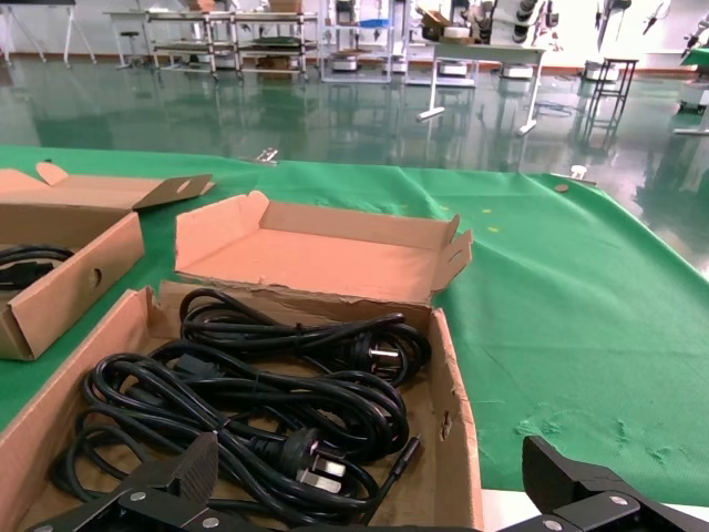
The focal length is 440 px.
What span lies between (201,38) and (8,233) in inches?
199.77

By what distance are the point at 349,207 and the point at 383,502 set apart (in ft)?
1.311

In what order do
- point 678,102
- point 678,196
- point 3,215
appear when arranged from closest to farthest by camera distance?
point 3,215 → point 678,196 → point 678,102

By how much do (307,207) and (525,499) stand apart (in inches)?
15.54

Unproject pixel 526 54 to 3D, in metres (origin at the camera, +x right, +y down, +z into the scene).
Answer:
(1.038, -1.298, 2.624)

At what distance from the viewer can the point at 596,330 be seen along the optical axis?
37.5 centimetres

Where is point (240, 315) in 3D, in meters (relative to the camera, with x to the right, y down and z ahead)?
(-0.093, 0.038, 0.350)

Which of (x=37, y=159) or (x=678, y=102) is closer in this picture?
(x=37, y=159)

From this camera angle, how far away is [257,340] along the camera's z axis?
0.320m

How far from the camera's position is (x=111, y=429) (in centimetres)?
26.9

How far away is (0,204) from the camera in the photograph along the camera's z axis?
18.43 inches

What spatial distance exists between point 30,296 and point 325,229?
0.964 feet

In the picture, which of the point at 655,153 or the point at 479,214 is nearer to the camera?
the point at 479,214

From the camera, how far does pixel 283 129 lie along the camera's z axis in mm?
3155

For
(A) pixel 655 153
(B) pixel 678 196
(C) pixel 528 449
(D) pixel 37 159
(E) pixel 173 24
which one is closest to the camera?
(C) pixel 528 449

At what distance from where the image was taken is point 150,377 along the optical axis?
277 mm

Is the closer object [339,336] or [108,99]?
[339,336]

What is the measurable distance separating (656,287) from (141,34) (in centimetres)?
570.9

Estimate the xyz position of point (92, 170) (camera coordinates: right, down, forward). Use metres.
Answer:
(-0.433, -0.160, 0.705)

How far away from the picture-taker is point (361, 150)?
2790 mm

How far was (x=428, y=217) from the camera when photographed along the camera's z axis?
55.1cm

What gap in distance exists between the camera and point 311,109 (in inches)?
140.96

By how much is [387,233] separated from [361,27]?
14.610 ft
